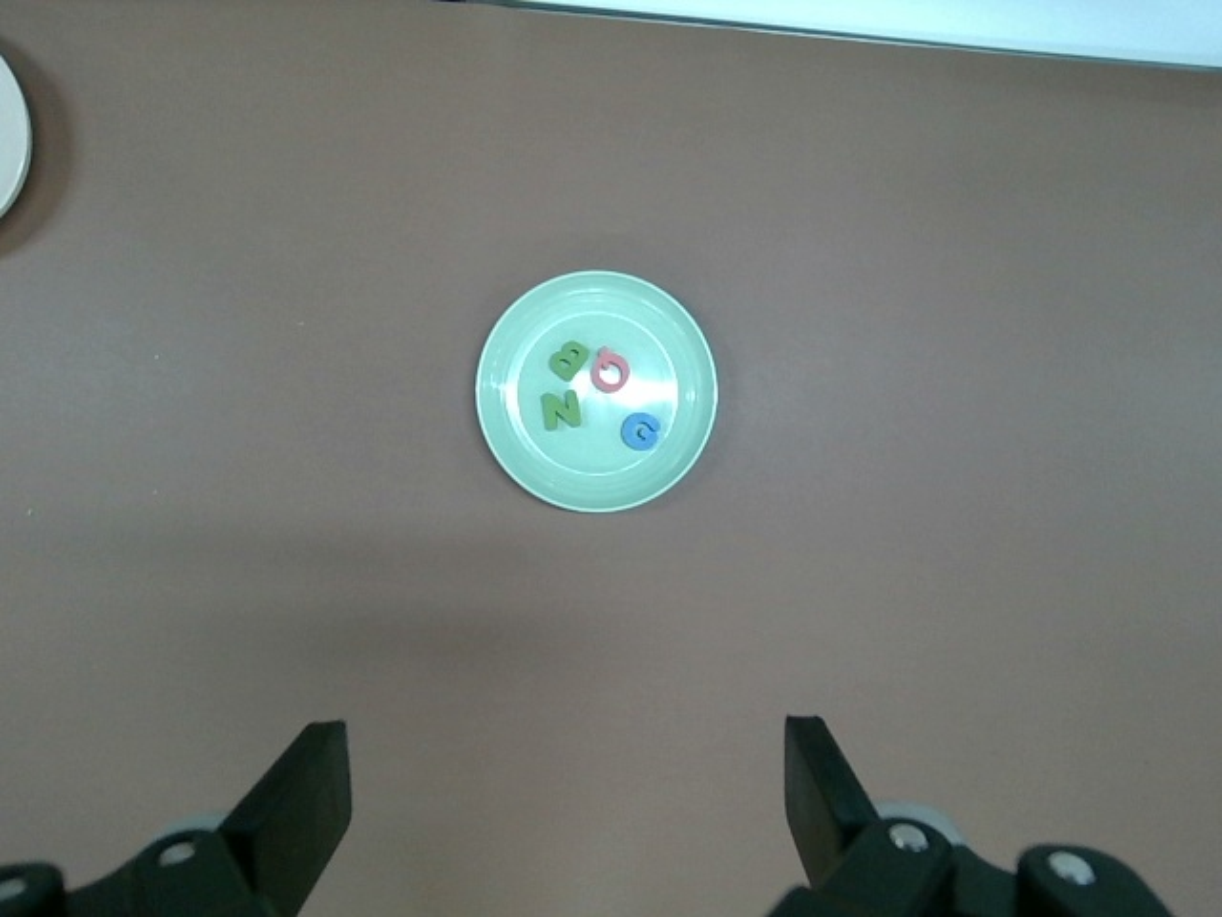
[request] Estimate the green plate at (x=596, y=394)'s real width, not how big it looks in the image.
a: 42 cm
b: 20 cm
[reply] b
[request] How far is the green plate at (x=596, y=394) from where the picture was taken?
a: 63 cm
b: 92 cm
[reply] a
